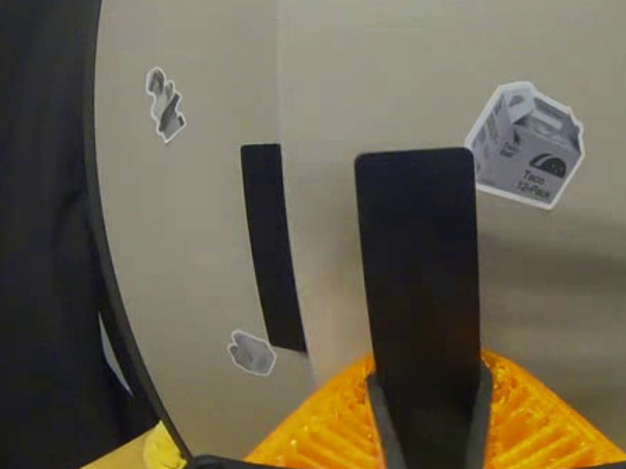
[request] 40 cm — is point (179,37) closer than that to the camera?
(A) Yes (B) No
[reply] A
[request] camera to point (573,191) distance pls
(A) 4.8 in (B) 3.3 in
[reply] A
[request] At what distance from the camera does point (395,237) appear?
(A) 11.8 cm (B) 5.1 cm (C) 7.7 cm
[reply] A
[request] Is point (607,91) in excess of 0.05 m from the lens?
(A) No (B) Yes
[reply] B
